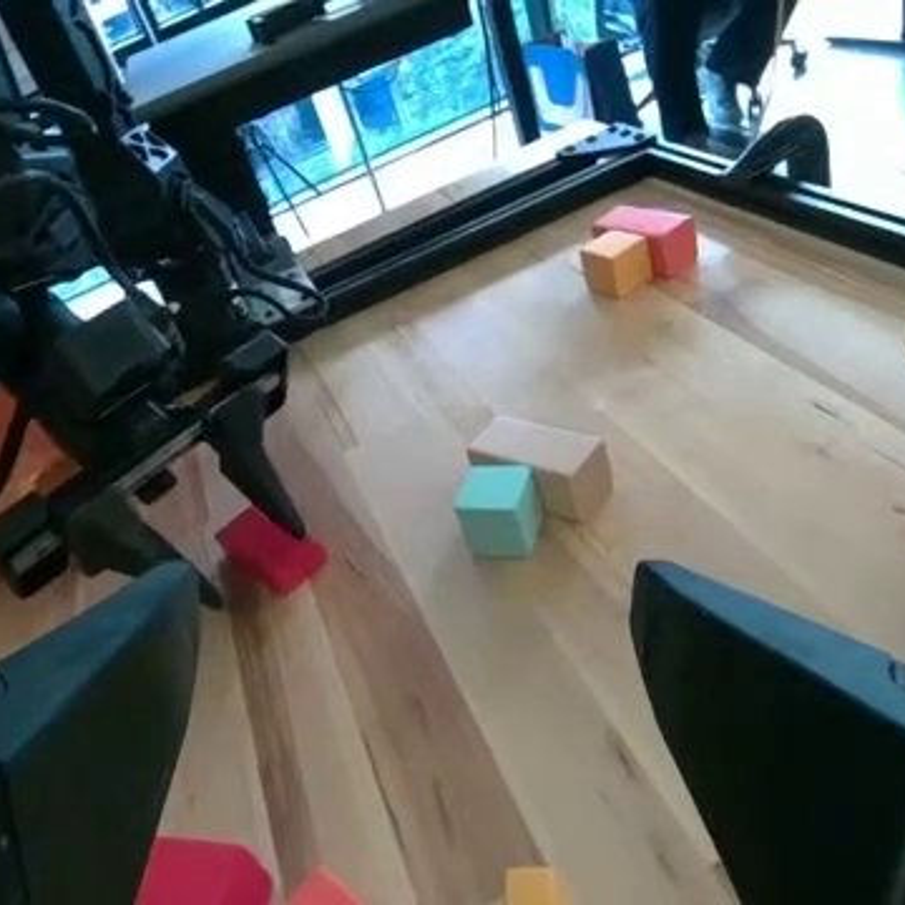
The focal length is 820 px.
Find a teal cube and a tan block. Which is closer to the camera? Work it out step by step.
Teal cube: pixel (496, 506), depth ≈ 36.0 cm
Tan block: pixel (614, 255), depth ≈ 50.3 cm
Depths: 36.0 < 50.3
Closer to the camera: teal cube
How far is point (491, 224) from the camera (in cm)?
63.6
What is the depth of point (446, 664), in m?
0.341
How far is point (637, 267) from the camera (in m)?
0.512
